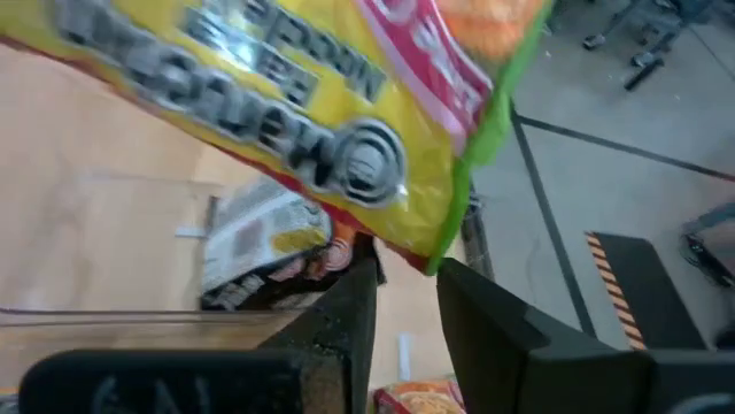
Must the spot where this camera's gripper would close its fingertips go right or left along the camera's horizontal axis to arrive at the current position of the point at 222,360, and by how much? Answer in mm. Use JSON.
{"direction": "left", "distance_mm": 24}

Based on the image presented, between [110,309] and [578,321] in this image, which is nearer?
[110,309]

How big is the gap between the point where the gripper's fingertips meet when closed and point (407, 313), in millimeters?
274

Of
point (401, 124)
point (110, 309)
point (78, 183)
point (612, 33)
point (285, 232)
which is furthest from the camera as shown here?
point (612, 33)

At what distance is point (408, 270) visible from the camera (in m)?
0.395

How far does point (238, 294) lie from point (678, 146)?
3.377m

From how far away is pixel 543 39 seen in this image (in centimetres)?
282.6

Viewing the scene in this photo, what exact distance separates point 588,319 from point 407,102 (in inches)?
71.01

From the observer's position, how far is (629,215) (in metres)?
2.043

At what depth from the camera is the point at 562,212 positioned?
187.1 centimetres

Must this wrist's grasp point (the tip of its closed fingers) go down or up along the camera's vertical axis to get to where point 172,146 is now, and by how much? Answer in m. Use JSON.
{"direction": "up", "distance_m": 0.083}

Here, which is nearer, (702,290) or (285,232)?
(285,232)

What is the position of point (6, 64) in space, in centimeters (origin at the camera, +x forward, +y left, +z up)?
(36.0, 35.4, 14.1)

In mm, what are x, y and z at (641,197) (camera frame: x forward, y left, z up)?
(2171, -1605, 74)

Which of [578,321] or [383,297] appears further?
[578,321]

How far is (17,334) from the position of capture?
0.259 m

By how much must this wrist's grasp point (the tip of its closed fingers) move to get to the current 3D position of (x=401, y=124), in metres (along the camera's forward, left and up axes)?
(-0.009, 0.002, 0.041)

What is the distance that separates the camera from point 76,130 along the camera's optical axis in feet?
1.148

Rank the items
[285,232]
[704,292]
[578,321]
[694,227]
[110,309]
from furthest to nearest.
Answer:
[694,227]
[704,292]
[578,321]
[110,309]
[285,232]

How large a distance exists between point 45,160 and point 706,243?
2801mm

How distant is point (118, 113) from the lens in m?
0.375

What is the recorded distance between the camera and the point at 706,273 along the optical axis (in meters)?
1.998

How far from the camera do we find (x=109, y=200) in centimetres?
32.7

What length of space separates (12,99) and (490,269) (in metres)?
0.502

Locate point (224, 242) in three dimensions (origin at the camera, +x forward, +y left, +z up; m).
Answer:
(0.286, 0.112, -0.025)

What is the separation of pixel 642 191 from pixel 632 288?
76.2 centimetres

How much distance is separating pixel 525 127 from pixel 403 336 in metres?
2.077
